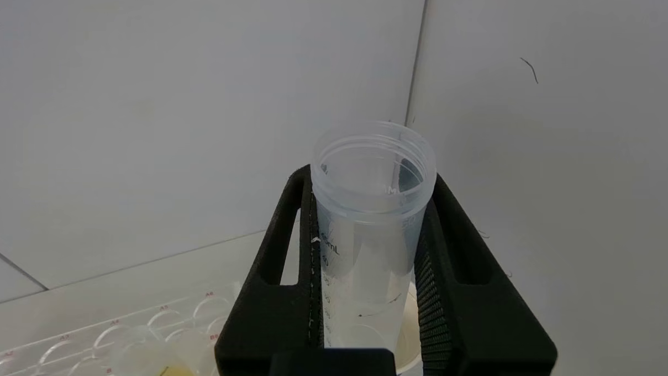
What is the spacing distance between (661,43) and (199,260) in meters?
0.402

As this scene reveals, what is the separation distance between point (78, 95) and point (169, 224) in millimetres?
155

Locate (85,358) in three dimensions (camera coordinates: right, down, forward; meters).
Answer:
(-0.212, 0.146, 0.304)

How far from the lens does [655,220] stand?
0.160m

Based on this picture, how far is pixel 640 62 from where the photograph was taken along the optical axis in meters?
0.150

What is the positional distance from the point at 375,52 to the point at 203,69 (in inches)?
5.47

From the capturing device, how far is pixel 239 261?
1.299 feet

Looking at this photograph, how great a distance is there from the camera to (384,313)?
0.169 meters

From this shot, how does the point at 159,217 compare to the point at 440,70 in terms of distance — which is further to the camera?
the point at 159,217

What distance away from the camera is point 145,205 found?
337 mm

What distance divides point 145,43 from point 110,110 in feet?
0.198

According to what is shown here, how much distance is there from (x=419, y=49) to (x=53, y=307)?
43.3 cm

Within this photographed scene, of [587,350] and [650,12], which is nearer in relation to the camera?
[650,12]

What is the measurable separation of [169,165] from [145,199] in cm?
4.7

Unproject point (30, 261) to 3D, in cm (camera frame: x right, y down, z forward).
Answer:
(-28.8, 6.9, 33.7)

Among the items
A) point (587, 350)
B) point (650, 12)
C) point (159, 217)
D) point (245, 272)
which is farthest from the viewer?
point (245, 272)

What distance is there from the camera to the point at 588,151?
183 millimetres

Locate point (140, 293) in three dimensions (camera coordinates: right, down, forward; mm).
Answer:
(-200, 109, 369)

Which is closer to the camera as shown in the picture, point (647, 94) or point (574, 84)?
point (647, 94)

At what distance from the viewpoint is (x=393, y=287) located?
0.519 ft

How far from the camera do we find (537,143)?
8.45 inches

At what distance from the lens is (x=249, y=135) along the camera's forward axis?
32.0 cm

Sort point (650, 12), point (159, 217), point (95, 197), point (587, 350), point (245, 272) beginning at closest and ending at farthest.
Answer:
point (650, 12)
point (587, 350)
point (95, 197)
point (159, 217)
point (245, 272)
